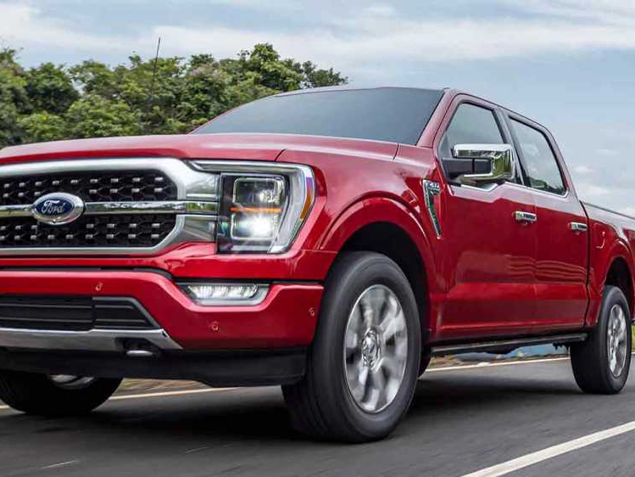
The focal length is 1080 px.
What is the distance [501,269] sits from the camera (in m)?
6.52

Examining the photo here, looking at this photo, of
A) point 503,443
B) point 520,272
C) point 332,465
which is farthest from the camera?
point 520,272

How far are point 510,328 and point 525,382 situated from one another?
245cm

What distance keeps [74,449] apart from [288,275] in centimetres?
124

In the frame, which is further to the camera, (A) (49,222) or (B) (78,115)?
(B) (78,115)

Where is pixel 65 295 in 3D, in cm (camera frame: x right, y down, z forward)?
(-109, 25, 467)

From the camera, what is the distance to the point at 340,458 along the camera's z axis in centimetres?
470

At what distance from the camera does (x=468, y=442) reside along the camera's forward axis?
538cm

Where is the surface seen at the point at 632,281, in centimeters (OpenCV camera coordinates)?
(261, 36, 901)

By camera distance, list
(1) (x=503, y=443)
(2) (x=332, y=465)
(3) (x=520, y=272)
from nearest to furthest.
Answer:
(2) (x=332, y=465)
(1) (x=503, y=443)
(3) (x=520, y=272)

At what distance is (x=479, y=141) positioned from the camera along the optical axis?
22.7ft

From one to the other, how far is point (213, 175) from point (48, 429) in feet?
5.53

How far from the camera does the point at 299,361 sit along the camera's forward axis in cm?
479

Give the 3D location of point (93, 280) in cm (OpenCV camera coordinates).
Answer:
(-95, 18, 460)

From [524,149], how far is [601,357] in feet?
5.84

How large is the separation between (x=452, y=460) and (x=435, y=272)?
124cm

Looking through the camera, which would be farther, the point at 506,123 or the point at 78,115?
the point at 78,115

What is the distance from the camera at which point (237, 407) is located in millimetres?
6606

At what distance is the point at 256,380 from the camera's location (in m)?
4.70

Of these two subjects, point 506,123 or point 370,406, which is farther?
point 506,123

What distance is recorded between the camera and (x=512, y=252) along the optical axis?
6649mm

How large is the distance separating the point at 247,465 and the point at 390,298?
4.09ft

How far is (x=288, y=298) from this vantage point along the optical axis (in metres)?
4.66
